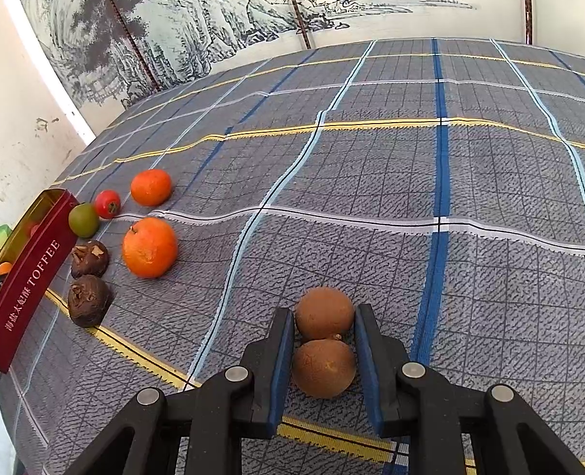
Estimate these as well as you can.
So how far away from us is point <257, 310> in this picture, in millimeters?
Its depth is about 146 millimeters.
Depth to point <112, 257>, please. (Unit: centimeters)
It's 22.7 centimeters away.
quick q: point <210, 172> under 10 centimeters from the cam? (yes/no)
No.
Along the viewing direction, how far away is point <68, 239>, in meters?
0.275 meters from the camera.
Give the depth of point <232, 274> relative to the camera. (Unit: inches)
It's about 6.6 inches away.
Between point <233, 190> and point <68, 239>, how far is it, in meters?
They're about 0.227 meters apart.
